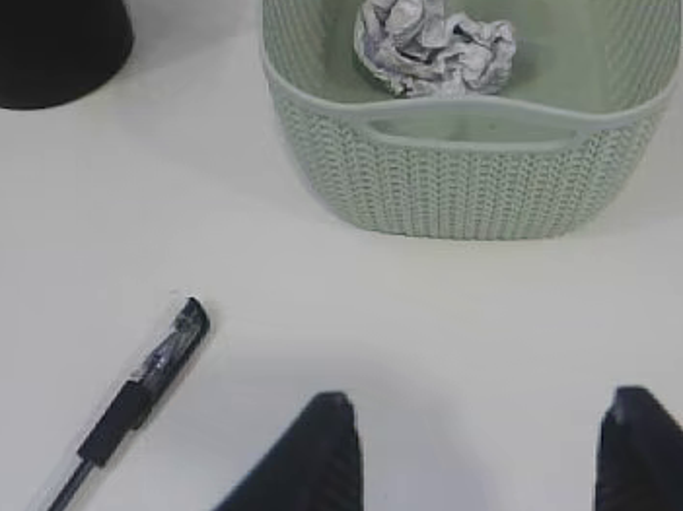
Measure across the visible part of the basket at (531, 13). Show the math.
True size ~ 15.3 cm
Edges: (263, 13), (680, 13)
Size in pixels = 680 - 263 = 417 px
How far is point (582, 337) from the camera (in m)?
0.367
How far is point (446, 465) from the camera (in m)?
0.335
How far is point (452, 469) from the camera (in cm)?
33.5
